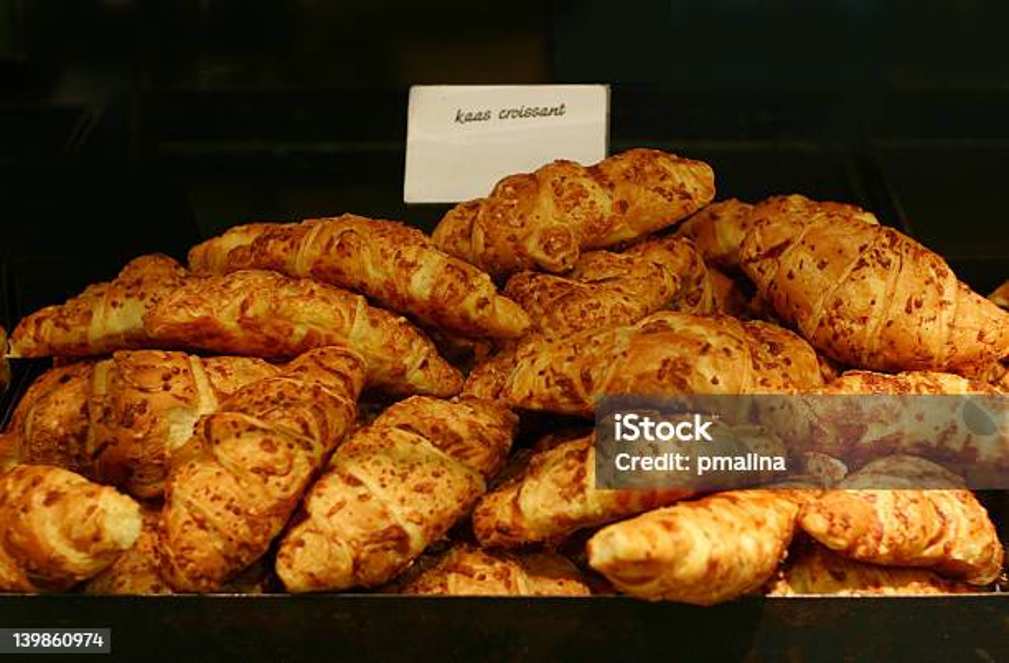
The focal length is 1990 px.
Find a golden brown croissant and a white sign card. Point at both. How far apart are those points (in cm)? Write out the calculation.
Golden brown croissant: at (371, 271), depth ≈ 93.1 cm
White sign card: at (497, 136), depth ≈ 101.5 cm
Offset in the image plane ≈ 9.2 cm
Depth offset = 101.5 - 93.1 = 8.4 cm
Distance = √(offset in the image plane² + depth offset²) = √(9.2² + 8.4²) = 12.5 cm
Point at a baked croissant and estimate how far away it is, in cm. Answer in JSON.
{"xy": [652, 362], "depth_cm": 84.8}
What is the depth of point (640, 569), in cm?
78.7
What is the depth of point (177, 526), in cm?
82.3
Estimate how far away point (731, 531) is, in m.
0.803
